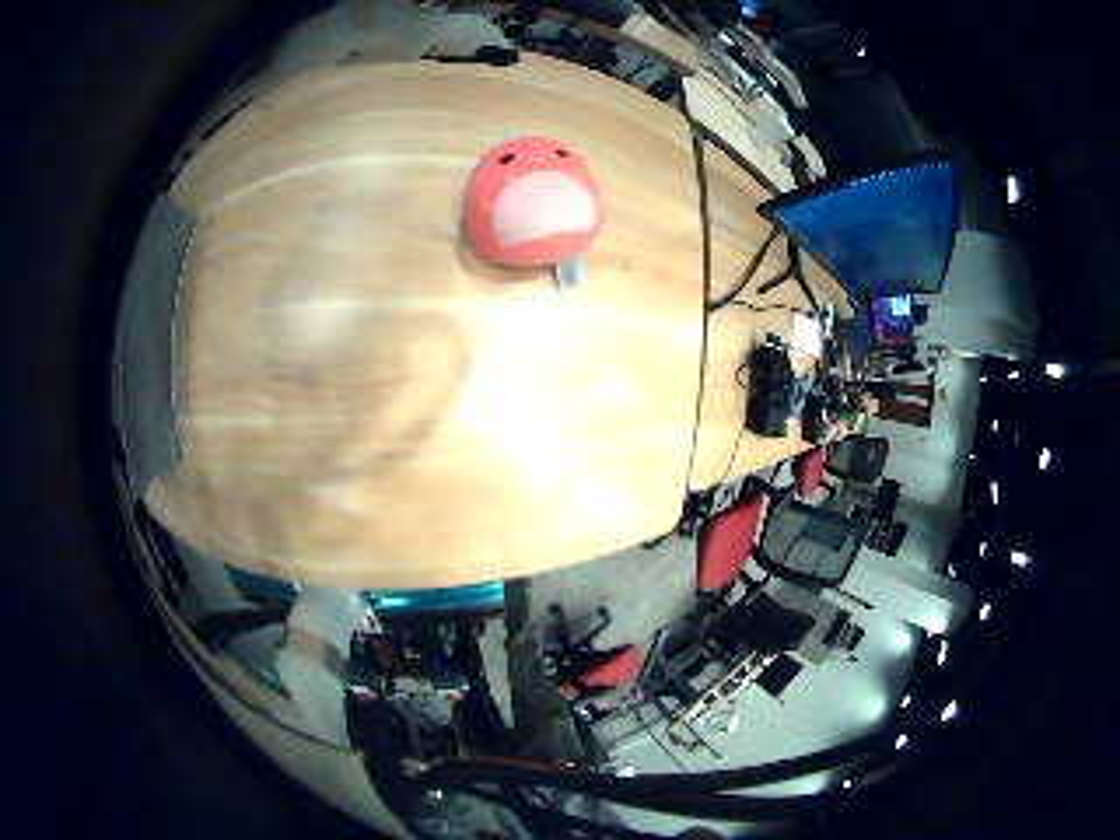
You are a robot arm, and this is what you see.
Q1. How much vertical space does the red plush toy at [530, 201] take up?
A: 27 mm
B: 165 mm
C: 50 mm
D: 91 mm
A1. D

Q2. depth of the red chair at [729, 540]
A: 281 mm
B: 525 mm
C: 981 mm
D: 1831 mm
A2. C

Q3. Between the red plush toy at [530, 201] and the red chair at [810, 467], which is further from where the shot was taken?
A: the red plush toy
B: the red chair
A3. B

